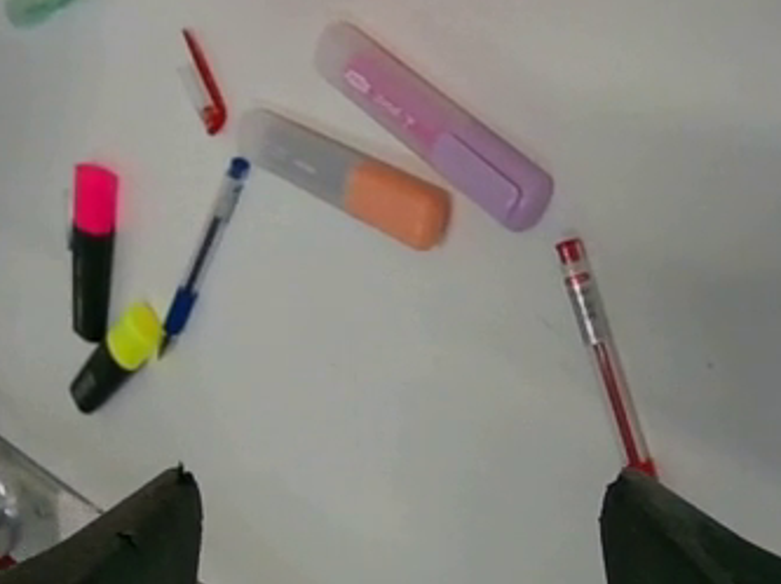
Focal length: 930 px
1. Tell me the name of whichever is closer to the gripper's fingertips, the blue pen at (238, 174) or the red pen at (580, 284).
red pen
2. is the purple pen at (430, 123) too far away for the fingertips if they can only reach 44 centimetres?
No.
